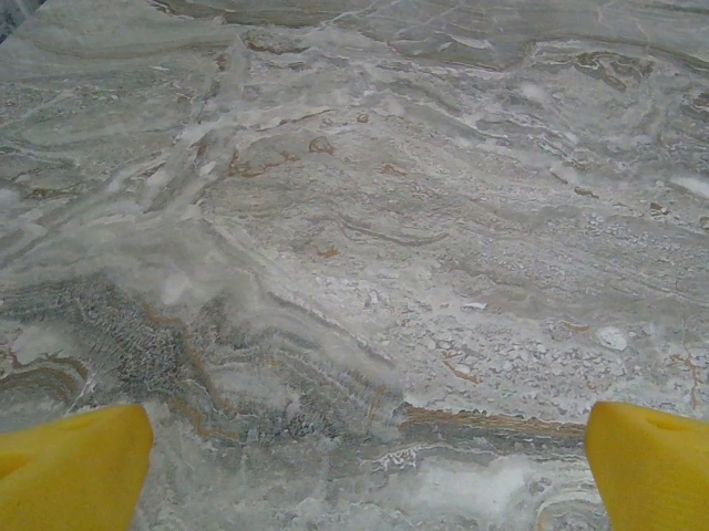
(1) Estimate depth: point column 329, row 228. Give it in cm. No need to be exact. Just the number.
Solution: 20
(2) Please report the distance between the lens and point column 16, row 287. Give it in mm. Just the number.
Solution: 182
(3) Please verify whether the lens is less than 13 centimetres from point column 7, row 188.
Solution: Nope.
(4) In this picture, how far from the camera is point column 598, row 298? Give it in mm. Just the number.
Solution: 180
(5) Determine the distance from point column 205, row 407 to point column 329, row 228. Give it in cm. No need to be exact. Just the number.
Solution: 9
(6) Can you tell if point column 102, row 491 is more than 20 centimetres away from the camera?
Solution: Nope.
